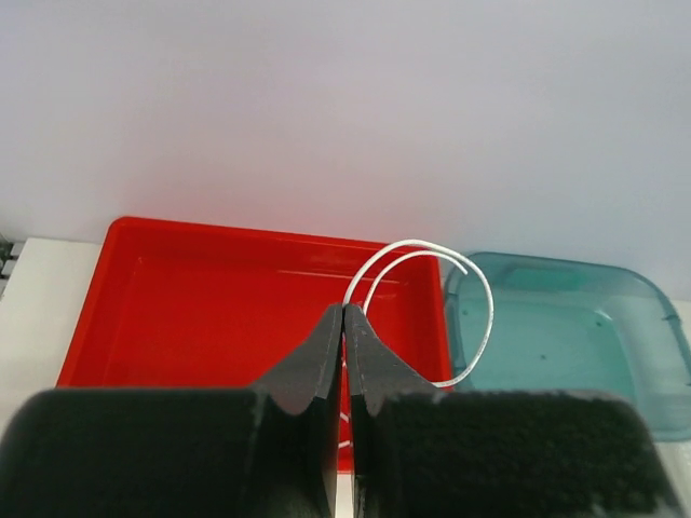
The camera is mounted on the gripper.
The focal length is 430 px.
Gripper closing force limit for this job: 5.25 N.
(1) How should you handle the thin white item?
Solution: Grip it gently and avoid snagging it.
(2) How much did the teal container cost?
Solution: Can't tell from the photo.
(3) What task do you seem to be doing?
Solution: Moving a white cable or cord between containers.
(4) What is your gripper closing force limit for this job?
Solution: The gripper closing force limit is 5.25 N.
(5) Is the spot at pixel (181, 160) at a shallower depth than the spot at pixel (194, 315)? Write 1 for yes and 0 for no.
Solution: 1
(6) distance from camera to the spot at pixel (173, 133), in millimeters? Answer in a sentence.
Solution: Along the camera's viewing axis, the spot at pixel (173, 133) is 424 mm out.
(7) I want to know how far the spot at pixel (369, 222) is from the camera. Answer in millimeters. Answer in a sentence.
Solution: From the look of it, the spot at pixel (369, 222) is 551 mm from the camera.
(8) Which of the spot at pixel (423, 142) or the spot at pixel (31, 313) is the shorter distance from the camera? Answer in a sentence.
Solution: In the depth comparison of the spot at pixel (423, 142) and the spot at pixel (31, 313), the closer one is the spot at pixel (423, 142).
